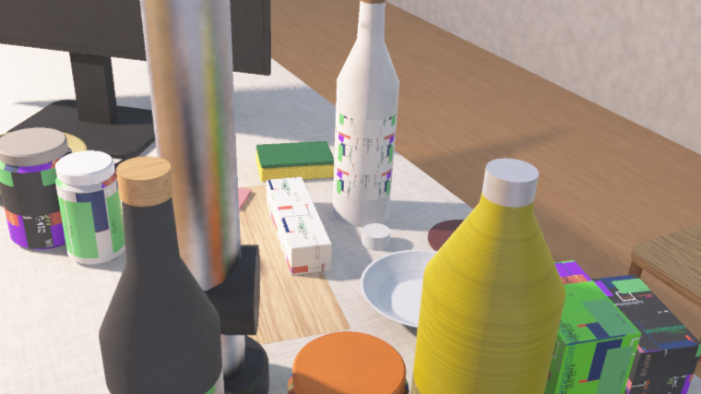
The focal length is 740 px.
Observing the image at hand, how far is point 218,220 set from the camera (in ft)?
1.855

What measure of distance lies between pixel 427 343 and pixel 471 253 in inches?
2.77

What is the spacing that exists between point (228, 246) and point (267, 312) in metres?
0.226

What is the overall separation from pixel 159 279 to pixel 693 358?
49.3 cm

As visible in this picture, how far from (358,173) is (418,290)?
173mm

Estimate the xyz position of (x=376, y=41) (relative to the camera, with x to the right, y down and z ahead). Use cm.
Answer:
(3.1, -18.1, 86.3)

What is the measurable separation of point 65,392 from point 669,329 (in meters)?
0.560

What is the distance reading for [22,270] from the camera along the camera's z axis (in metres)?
0.845

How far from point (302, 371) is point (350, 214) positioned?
1.477 feet

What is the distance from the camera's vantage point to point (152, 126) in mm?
1182

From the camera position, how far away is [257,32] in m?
1.043

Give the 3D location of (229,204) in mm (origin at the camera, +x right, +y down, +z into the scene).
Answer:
(-93, 6, 568)

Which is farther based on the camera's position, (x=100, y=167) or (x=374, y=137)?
(x=374, y=137)

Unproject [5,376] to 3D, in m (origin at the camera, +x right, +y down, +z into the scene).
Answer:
(-0.322, 0.168, 0.697)

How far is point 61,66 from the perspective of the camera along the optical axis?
1432mm

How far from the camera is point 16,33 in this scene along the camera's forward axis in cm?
112.8

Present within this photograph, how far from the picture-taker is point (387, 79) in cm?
87.4

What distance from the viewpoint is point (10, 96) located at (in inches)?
50.88

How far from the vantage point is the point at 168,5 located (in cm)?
47.1
